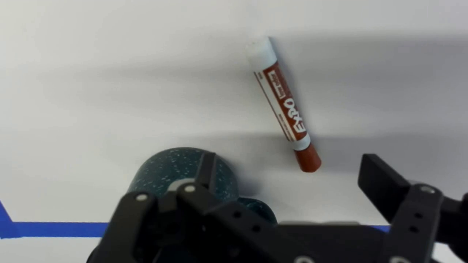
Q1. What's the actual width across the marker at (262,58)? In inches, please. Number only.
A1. 0.7

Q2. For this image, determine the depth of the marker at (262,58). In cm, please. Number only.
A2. 17.8

